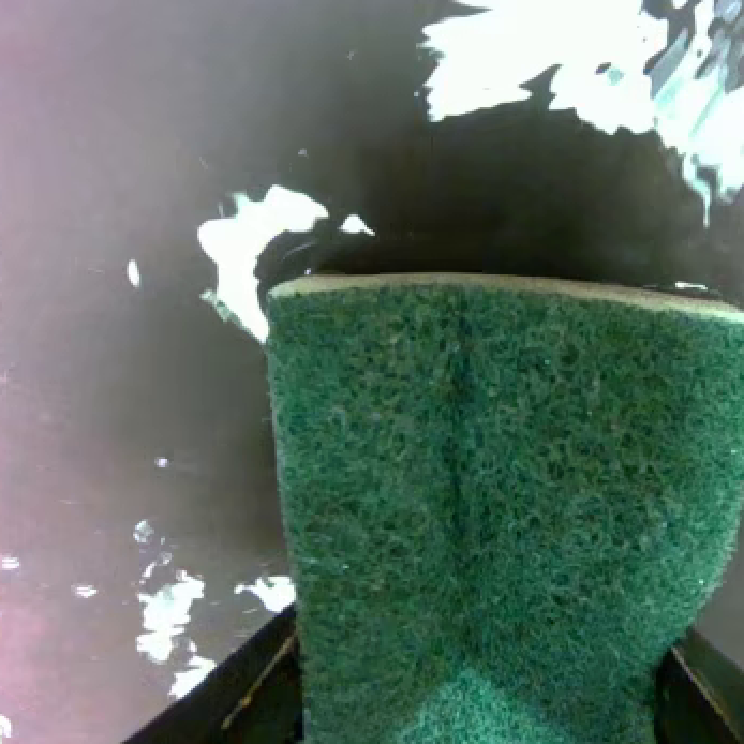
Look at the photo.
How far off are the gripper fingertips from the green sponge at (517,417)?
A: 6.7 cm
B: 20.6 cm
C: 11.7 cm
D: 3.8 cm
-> D
